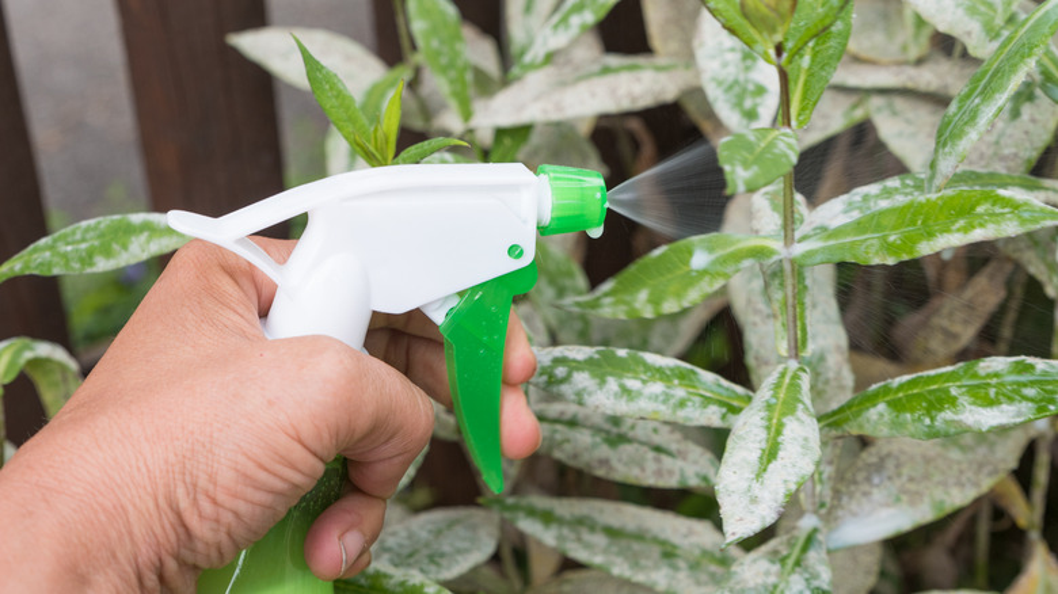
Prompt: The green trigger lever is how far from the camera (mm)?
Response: 486 mm.

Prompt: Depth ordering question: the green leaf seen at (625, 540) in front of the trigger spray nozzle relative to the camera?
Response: No.

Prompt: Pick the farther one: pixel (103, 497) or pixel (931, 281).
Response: Pixel (931, 281).

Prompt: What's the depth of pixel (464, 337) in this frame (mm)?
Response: 478 mm.

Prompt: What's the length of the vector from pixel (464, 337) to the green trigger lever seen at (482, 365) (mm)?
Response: 13 mm.

